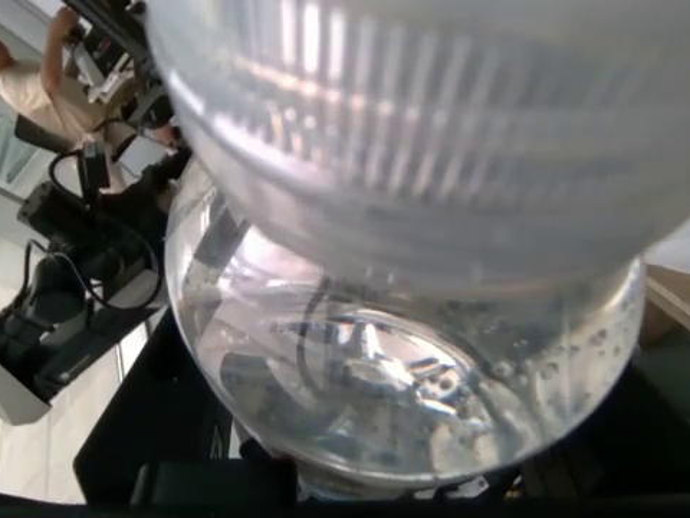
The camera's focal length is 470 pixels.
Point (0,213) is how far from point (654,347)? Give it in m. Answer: 2.335 metres
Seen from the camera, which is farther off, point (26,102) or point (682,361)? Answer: point (26,102)
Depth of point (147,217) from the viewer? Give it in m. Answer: 0.497 metres
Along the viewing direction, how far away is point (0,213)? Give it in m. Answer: 1.904 metres
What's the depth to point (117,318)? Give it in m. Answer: 0.500 metres
